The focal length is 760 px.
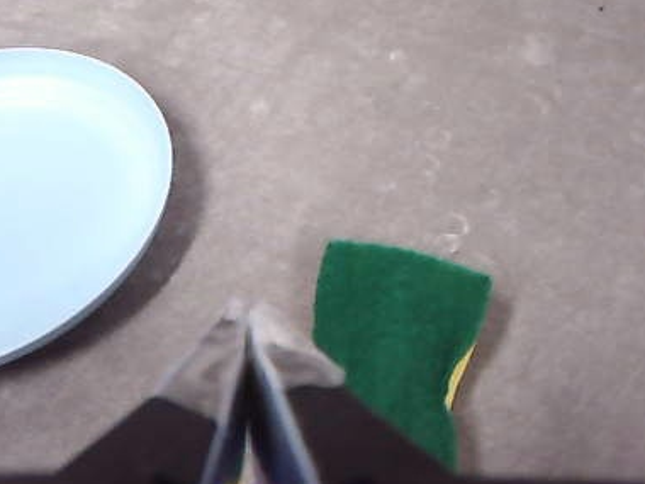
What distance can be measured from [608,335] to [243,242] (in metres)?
0.161

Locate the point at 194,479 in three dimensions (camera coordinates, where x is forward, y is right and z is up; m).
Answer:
(0.080, -0.013, -0.024)

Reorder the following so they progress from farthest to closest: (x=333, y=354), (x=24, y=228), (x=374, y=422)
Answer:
(x=24, y=228) → (x=333, y=354) → (x=374, y=422)

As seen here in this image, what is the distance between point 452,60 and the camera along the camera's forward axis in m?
0.431

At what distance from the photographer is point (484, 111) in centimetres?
40.7

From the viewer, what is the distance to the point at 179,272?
35.3 centimetres

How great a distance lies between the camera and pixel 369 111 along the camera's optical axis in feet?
1.346

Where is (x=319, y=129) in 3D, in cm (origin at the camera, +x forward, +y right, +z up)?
(40.4, -0.1, 5.9)

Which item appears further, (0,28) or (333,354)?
(0,28)

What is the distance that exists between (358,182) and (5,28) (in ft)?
0.839

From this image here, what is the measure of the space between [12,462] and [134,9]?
0.948 feet

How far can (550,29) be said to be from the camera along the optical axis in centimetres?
44.3

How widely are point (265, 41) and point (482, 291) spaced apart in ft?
0.713

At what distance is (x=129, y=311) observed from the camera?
0.341 metres

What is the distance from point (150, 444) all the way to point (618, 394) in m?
0.268

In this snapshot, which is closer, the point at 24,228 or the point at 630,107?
the point at 24,228

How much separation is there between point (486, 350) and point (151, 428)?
0.835 ft

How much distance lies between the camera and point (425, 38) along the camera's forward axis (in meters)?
0.443

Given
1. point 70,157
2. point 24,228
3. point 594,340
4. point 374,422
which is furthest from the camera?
point 70,157

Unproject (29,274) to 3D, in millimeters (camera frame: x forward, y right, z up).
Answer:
(344, -134, -15)

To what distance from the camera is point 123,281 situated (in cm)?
35.0

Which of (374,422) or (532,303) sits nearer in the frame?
(374,422)

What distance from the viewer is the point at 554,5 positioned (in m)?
0.455
